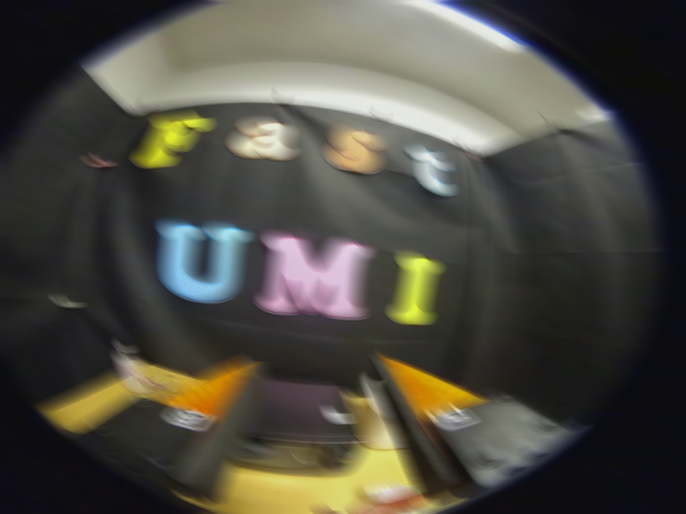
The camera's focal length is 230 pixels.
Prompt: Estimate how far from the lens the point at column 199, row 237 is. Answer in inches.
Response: 29.8 in

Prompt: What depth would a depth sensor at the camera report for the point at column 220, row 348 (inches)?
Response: 28.2 in

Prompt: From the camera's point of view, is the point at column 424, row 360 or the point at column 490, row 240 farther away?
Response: the point at column 490, row 240

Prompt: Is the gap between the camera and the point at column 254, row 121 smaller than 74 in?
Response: yep

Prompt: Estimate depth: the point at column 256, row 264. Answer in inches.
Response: 31.4 in

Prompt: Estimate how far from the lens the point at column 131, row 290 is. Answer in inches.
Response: 25.0 in

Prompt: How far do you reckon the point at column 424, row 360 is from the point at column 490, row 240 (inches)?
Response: 29.9 in

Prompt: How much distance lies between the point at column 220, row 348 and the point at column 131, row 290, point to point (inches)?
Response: 18.2 in

